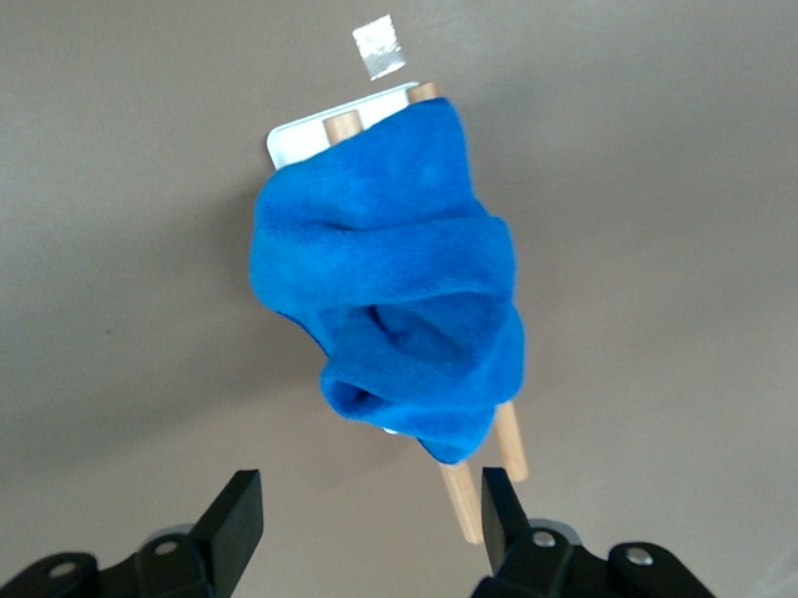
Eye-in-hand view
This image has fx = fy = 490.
**To get my fingers lined up with the rods, which way and how far do I move sideways?**
right: 4.3 cm

**Question for the scene: gripper goes 5.1 cm ahead in its facing direction — is the towel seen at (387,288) still beyond it? Yes or no?**
no

**If I wanted my jaws lined up with the towel, how far would I slide sideways?**
right: 0.4 cm

**How far away along the pointing direction is the rods from the gripper fingertips?**
~9.2 cm

